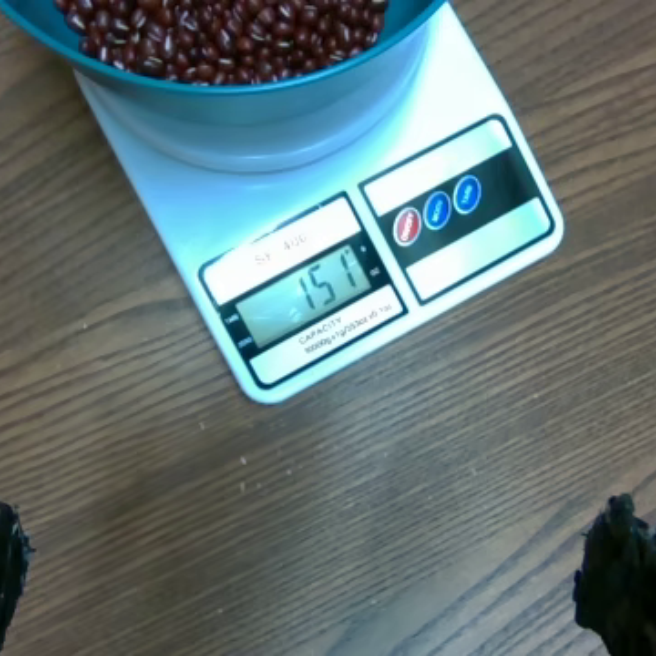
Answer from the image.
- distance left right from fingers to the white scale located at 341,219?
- 12 mm right
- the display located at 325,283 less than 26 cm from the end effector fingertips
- yep
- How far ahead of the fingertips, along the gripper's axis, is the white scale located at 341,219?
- 162 mm
